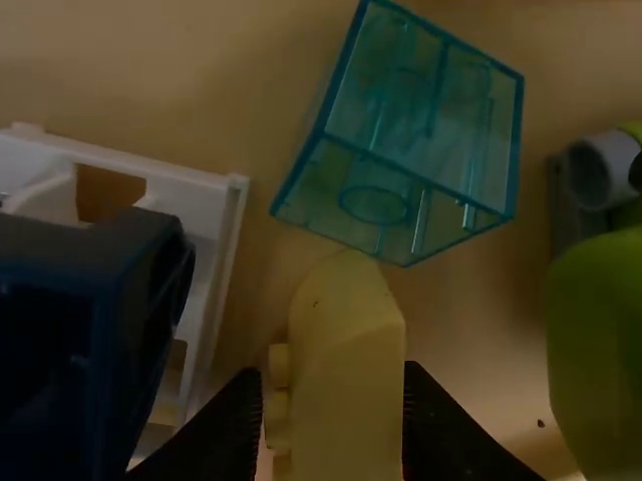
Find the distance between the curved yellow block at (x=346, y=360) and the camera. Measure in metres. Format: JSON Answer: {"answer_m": 0.067}
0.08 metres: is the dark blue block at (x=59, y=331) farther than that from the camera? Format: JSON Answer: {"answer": false}
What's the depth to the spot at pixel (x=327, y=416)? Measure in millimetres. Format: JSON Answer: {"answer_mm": 69}
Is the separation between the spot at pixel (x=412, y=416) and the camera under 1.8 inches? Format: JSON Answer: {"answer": false}
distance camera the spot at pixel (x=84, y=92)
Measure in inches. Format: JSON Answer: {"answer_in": 2.9}
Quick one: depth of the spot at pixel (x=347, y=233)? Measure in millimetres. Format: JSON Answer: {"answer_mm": 82}
